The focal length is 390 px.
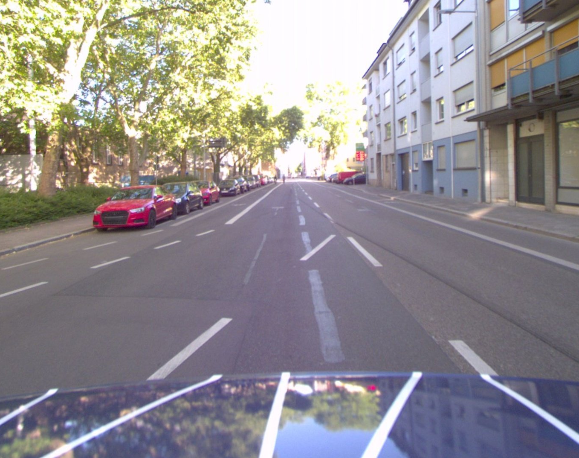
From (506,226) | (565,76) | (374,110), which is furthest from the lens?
(374,110)

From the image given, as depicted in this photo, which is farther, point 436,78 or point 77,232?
point 436,78

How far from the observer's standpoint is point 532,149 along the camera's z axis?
14.0 metres

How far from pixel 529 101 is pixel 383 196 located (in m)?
16.0

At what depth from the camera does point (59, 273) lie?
24.4 feet

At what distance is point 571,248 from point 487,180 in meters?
8.93

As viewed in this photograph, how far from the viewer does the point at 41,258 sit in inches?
361

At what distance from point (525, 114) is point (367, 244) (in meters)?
9.44

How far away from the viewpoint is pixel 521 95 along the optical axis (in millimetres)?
11806

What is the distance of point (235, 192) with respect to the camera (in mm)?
31588

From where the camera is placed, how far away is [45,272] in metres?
7.68

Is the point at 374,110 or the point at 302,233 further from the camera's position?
the point at 374,110

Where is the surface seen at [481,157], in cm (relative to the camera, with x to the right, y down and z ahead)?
(852, -324, 1700)

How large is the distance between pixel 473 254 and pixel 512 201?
8957 mm

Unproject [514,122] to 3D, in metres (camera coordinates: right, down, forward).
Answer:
(8.76, -4.18, 14.72)

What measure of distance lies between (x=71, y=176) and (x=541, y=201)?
4331cm

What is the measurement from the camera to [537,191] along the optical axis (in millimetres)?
13960

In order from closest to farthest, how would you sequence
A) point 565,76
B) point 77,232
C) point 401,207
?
point 565,76 < point 77,232 < point 401,207

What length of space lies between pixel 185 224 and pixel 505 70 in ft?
46.1

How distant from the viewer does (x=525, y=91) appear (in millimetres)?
11577

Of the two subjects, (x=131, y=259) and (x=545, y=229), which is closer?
(x=131, y=259)

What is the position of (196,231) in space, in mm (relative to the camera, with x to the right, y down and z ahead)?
(-2976, -5, 12505)

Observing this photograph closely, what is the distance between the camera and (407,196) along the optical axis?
82.3 feet
